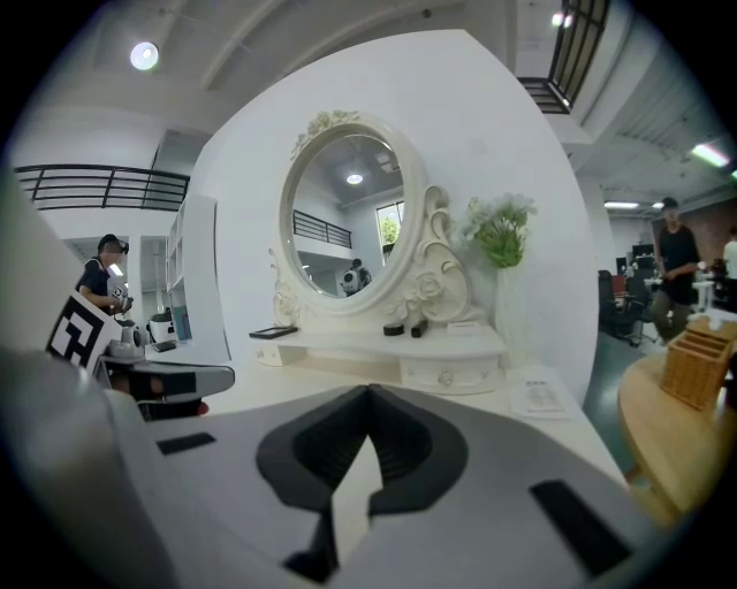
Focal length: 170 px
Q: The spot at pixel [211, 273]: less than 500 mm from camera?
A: no
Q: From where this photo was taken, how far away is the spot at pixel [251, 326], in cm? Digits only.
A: 78.6
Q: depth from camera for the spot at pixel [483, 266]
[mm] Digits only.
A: 329
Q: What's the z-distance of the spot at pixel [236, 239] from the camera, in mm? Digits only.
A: 802
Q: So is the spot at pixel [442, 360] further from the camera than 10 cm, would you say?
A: yes
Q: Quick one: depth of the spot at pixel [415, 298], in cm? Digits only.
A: 39.5
